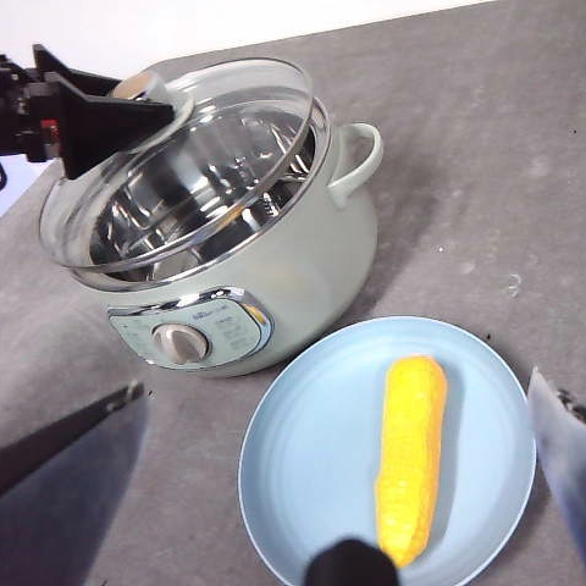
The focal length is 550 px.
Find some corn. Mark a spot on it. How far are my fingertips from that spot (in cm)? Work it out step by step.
Where the fingertips would meet: pixel (342, 397), depth ≈ 13.4 cm
Corn: pixel (413, 458), depth ≈ 33.4 cm
Forward = object depth - fingertip depth = 33.4 - 13.4 = 20.0 cm
Right of the fingertips ≈ 4.3 cm
Down from the fingertips ≈ 7.5 cm
Straight-line distance = sqrt(forward^2 + right^2 + down^2) = sqrt(20.0^2 + 4.3^2 + 7.5^2) = 21.8 cm
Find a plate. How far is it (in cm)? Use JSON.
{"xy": [298, 464], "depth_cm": 39.3}
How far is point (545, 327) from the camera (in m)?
0.402
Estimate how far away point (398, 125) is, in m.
0.633
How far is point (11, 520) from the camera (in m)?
0.082
